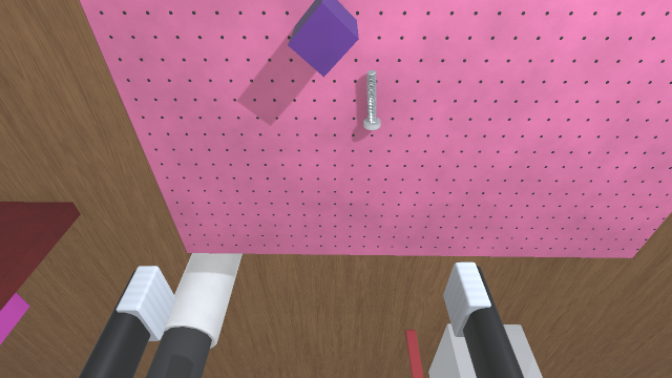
whether point (89, 223) is farther from the viewer than the block @ (324, 35) Yes
How far away from the viewer does point (100, 274) sit (centimetres)? Number only. 178.7
From this vantage point, how far off is the bolt @ (372, 102) (centimetres)? Number only. 29.5
Please tell me the depth of point (13, 261) as seen from the camera. Use centimetres. Number only. 121.9
Need to know the nearer one: point (257, 137) or point (106, 267). point (257, 137)
What distance is there between point (257, 137) and the bolt @ (372, 102) (centimetres)? Number only. 11.4
Could you estimate how far point (168, 82) is from the camera (centimetres)? Number only. 29.7
Compute the depth of point (242, 29) in camera coordinates. Use centimetres. Number only. 26.9
